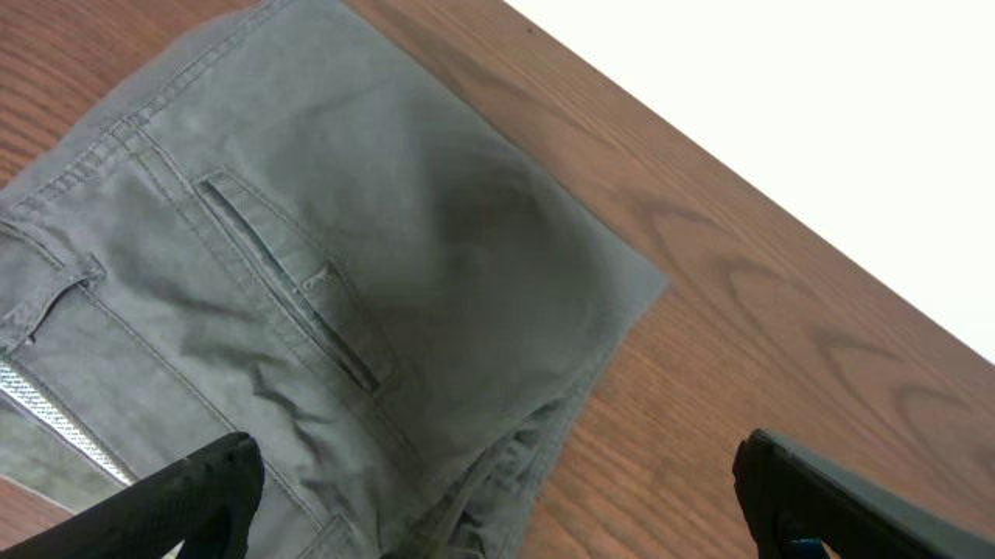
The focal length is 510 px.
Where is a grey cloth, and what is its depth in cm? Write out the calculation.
Pixel: (305, 272)
Endpoints: (87, 114), (537, 493)
Apparent size = √((537 - 87)² + (493 - 114)²) = 588 px
Physical size ≈ 29.2 cm
Distance from the camera = focal length · physical size / apparent size = 510 · 29.2 / 588 = 25.3 cm
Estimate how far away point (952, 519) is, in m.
0.420
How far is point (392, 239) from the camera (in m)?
0.270
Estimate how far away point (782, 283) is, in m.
0.436
